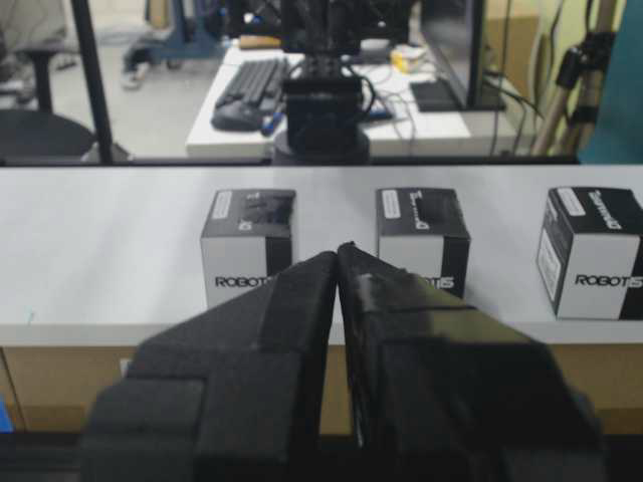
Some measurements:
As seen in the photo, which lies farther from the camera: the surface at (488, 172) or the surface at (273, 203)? Looking at the surface at (488, 172) and the surface at (273, 203), the one further back is the surface at (488, 172).
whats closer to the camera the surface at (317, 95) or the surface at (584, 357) Measured from the camera, the closer of the surface at (317, 95) and the surface at (584, 357) is the surface at (584, 357).
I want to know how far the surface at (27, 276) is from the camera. Seen from the camera, the surface at (27, 276) lies at a depth of 41.4 cm.
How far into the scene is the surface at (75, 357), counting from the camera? In this image, the depth of the surface at (75, 357) is roughly 41.0 cm.
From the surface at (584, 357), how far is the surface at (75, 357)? The straight-line distance between the surface at (584, 357) and the surface at (75, 357) is 32.3 cm.
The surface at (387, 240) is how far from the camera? The surface at (387, 240) has a depth from the camera of 35.0 cm.
